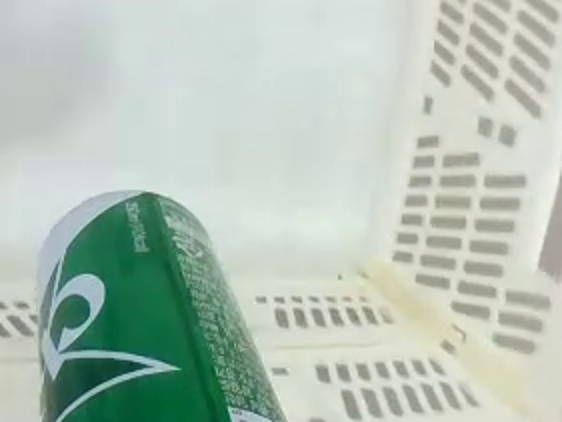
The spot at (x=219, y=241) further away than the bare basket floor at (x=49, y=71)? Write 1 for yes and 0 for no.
1
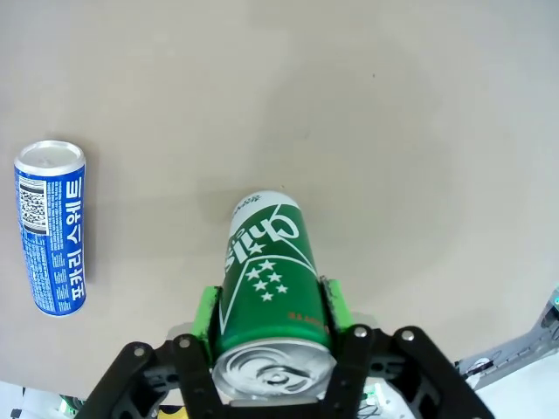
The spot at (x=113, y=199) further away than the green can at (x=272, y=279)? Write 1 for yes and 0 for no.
1
